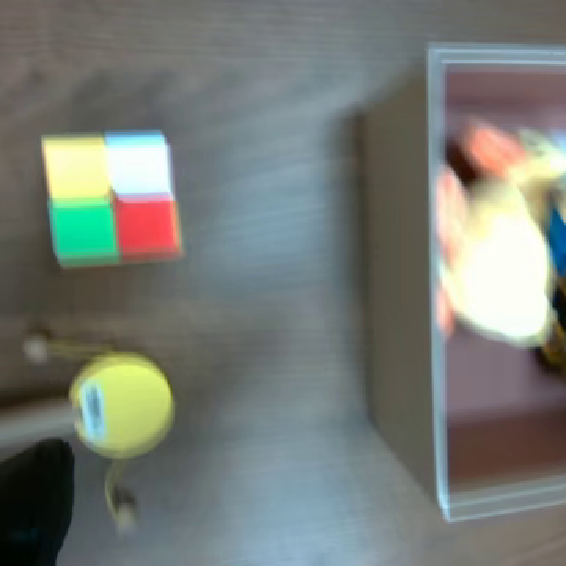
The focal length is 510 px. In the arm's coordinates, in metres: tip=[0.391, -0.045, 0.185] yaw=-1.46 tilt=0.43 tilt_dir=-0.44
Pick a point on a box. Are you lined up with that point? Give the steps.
Box: pixel (486, 425)
Where the gripper would land: (243, 313)
Gap right in the image ≈ 0.146 m
Gap up in the image ≈ -0.071 m
Image right, in the arm's axes = (cos(yaw), sin(yaw)) = (cos(-1.46), sin(-1.46)) = (0.111, -0.994)
Image up, in the arm's axes = (-sin(yaw), cos(yaw)) = (0.994, 0.111)
Move = gap right * image right + gap up * image up = 0.146 * (0.111, -0.994) + (-0.071) * (0.994, 0.111) = (-0.054, -0.153) m
Target = tip + move = (0.391, -0.045) + (-0.054, -0.153) = (0.337, -0.198) m
Distance to move = sqrt((-0.054)^2 + (-0.153)^2) = 0.162 m
Lined up (within 0.02 m)? 0.162 >= 0.02, so no
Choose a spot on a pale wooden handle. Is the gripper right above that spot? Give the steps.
Pale wooden handle: pixel (29, 423)
Where the gripper would land: (243, 313)
Gap right in the image ≈ -0.106 m
Gap up in the image ≈ -0.052 m
Image right, in the arm's axes = (cos(yaw), sin(yaw)) = (cos(-1.46), sin(-1.46)) = (0.111, -0.994)
Image up, in the arm's axes = (-sin(yaw), cos(yaw)) = (0.994, 0.111)
Move = gap right * image right + gap up * image up = -0.106 * (0.111, -0.994) + (-0.052) * (0.994, 0.111) = (-0.063, 0.100) m
Target = tip + move = (0.391, -0.045) + (-0.063, 0.100) = (0.328, 0.055) m
Distance to move = sqrt((-0.063)^2 + 0.100^2) = 0.118 m
Lined up (within 0.02 m)? 0.118 >= 0.02, so no
